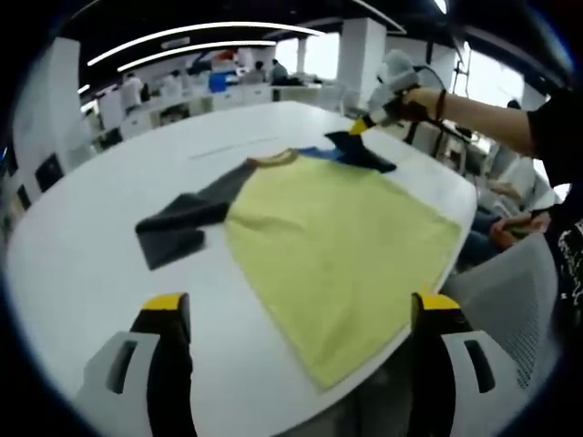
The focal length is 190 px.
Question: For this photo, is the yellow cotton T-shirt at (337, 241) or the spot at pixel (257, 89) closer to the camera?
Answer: yellow cotton T-shirt at (337, 241)

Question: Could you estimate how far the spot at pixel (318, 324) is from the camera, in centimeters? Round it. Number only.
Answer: 18

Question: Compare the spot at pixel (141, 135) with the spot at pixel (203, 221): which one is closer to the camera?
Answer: spot at pixel (203, 221)

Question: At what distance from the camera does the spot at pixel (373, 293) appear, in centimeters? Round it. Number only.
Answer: 21

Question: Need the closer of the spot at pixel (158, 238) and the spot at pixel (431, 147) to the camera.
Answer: spot at pixel (158, 238)

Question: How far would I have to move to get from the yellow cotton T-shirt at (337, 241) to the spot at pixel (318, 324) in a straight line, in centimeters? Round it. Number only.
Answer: 12

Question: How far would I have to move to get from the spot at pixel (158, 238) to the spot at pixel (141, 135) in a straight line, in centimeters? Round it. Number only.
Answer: 85

